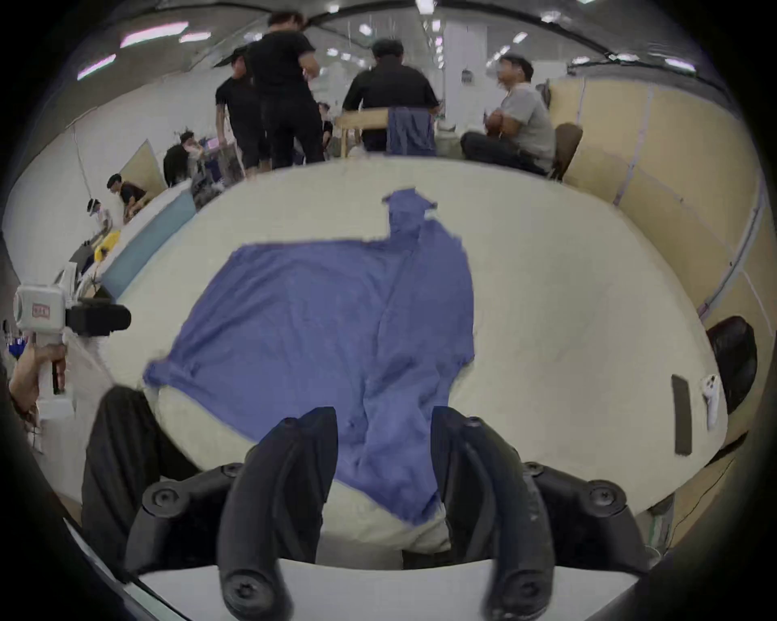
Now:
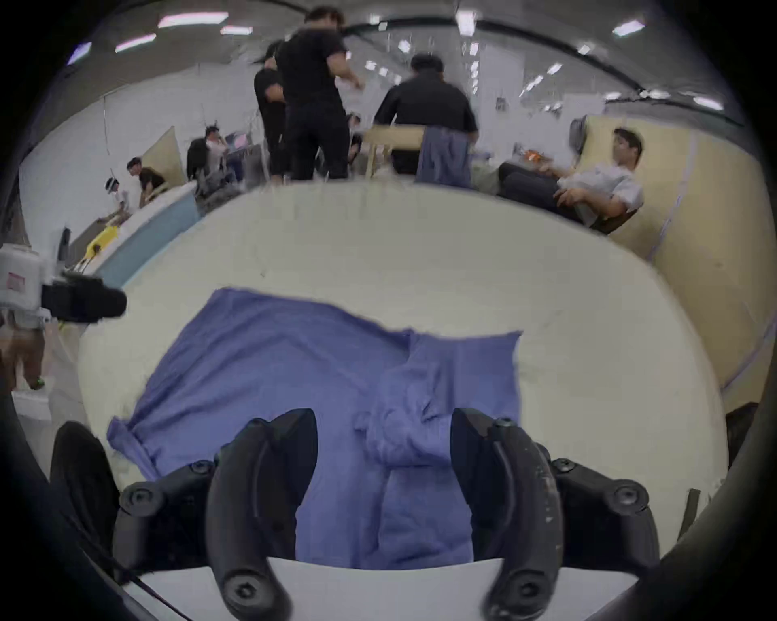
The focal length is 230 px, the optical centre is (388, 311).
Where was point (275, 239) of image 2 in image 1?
[274, 211]
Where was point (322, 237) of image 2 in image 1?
[313, 204]
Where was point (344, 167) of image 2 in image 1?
[321, 151]
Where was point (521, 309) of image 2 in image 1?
[471, 230]
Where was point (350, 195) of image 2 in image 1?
[330, 172]
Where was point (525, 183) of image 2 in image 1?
[485, 147]
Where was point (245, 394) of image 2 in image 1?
[272, 304]
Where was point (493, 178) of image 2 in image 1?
[459, 146]
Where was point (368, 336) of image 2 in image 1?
[358, 254]
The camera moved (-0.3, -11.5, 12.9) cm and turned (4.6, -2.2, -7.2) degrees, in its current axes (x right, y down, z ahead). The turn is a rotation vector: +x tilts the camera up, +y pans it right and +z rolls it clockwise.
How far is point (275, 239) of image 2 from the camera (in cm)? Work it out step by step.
Same point in image 1: (274, 211)
Lens distortion: too large to triangulate
Depth ≈ 53.0 cm
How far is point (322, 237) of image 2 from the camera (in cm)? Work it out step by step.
Same point in image 1: (313, 204)
Lens distortion: too large to triangulate
Depth ≈ 52.2 cm
